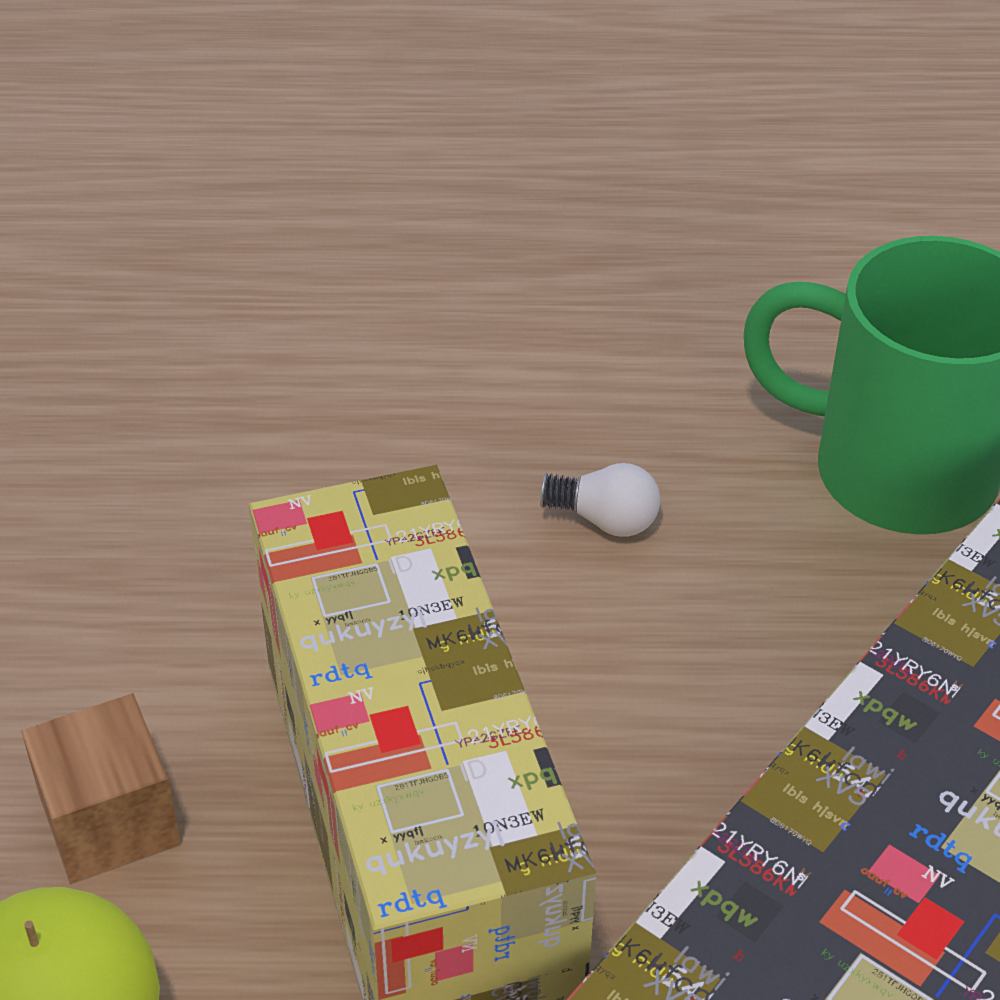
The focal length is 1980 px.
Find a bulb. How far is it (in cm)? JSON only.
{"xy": [607, 497], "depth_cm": 73.5}
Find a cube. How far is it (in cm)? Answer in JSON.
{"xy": [102, 787], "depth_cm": 62.5}
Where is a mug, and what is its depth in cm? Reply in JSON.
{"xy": [898, 399], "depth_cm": 71.0}
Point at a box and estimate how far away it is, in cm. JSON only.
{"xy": [419, 749], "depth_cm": 57.5}
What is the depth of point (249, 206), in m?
0.891
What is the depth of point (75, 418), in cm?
79.5
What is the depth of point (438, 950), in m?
0.552
